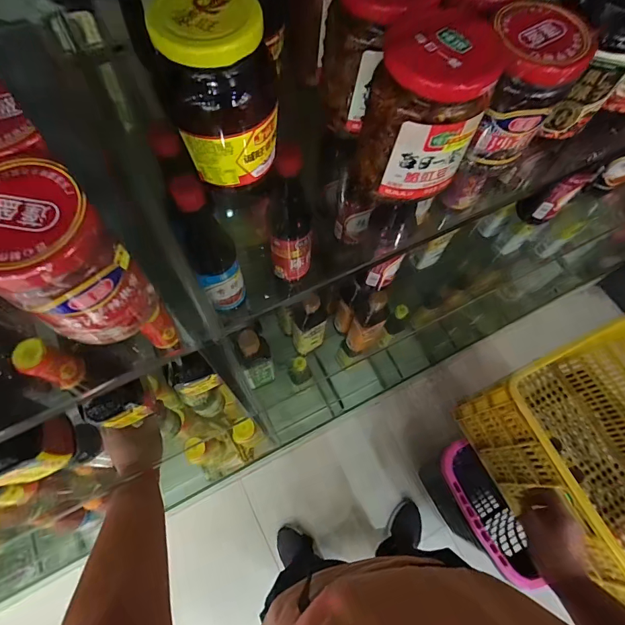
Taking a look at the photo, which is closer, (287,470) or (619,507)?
(619,507)

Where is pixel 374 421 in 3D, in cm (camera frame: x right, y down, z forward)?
(23.8, 41.9, 146.4)

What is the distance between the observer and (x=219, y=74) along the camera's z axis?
22.8cm

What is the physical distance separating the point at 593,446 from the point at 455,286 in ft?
1.96

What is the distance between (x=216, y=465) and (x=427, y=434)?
2.632 ft

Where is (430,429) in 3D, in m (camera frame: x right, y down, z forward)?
(0.457, 0.457, 1.476)

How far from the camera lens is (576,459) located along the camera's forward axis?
1.12 m

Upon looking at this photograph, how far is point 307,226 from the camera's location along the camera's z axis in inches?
19.88

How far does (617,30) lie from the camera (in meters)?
0.26

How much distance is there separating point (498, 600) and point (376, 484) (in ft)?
3.75

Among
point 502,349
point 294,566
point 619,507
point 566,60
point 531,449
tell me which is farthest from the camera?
point 502,349

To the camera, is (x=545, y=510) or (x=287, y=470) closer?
(x=545, y=510)

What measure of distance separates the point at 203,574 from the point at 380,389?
33.83 inches

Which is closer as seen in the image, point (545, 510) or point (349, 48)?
point (349, 48)

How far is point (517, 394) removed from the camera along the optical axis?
2.503 feet

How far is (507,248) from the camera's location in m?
0.96

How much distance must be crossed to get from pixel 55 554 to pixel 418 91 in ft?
4.35

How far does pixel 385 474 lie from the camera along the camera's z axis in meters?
1.43

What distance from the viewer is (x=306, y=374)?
3.272 ft

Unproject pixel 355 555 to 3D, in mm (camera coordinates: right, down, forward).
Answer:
(146, 819, 1266)

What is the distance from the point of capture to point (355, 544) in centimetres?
128.9

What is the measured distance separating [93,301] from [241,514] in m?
1.38

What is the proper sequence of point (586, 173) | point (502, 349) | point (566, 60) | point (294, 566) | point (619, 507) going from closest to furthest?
point (566, 60) < point (586, 173) < point (619, 507) < point (294, 566) < point (502, 349)
